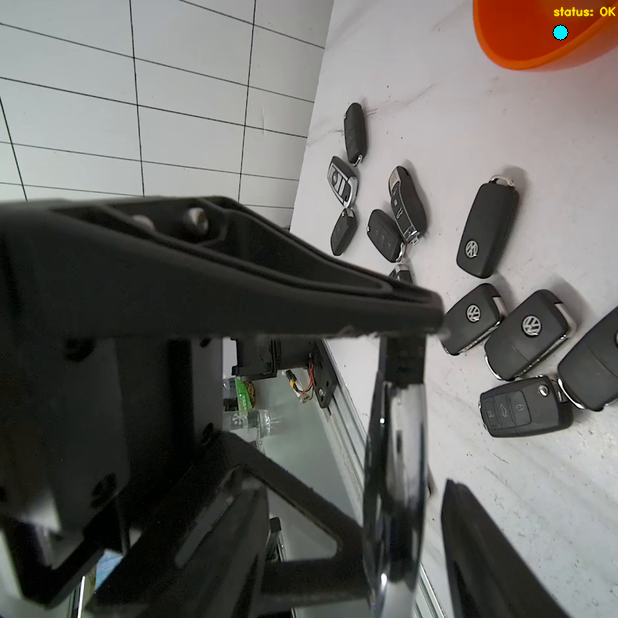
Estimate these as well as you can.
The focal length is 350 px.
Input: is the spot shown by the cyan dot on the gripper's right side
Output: Yep
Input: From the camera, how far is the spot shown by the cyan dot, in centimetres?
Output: Approx. 20.2 centimeters
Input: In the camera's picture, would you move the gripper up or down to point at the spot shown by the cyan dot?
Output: Up
